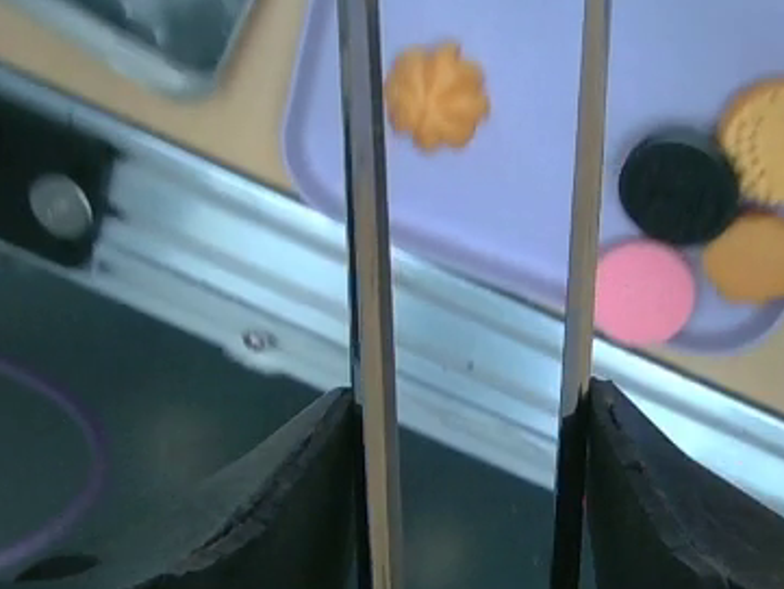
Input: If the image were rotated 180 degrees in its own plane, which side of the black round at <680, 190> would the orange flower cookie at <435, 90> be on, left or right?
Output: right
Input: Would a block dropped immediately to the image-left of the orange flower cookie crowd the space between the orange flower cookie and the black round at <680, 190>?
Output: no
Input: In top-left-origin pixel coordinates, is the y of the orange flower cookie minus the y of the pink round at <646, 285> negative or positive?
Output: negative
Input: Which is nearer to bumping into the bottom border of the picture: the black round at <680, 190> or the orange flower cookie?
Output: the black round
